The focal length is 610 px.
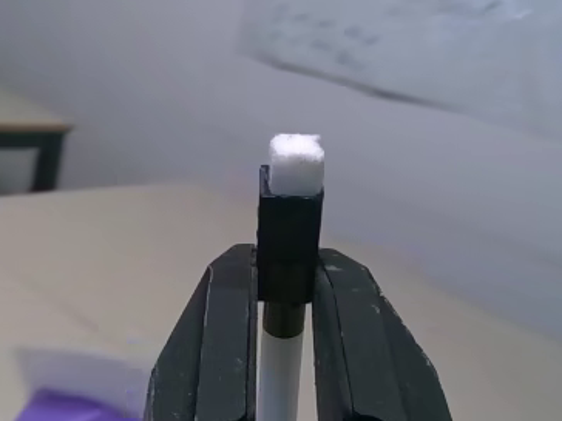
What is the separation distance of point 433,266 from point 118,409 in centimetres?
120.3

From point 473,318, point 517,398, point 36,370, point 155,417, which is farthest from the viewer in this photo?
point 473,318

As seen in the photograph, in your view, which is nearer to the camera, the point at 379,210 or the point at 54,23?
the point at 379,210

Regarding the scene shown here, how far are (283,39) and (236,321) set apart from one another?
1575 millimetres

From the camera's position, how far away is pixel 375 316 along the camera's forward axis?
99mm

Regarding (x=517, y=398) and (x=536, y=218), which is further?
(x=536, y=218)

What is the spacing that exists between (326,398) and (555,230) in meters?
1.364

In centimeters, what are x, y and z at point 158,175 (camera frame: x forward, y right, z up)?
(187.9, -38.3, 11.3)

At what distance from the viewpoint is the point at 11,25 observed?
217.4cm

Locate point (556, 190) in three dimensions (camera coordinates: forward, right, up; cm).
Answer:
(132.6, 57.4, 4.2)

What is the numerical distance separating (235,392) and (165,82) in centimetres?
182.0

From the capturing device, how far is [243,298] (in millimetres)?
104

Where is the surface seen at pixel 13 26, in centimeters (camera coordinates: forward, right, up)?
(217.0, -99.4, 68.7)

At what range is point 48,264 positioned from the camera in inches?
27.71

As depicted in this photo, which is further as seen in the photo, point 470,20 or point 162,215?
point 470,20

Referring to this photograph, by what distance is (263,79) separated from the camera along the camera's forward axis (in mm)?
1651

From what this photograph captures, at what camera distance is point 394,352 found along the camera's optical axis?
0.300ft

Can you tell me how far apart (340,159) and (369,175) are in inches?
3.43

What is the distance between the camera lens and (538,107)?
1.325 m

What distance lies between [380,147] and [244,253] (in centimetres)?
142.0

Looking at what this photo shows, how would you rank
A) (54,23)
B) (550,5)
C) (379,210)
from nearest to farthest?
(550,5)
(379,210)
(54,23)

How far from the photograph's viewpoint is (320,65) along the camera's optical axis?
5.107 ft

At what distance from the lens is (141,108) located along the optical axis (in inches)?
74.24
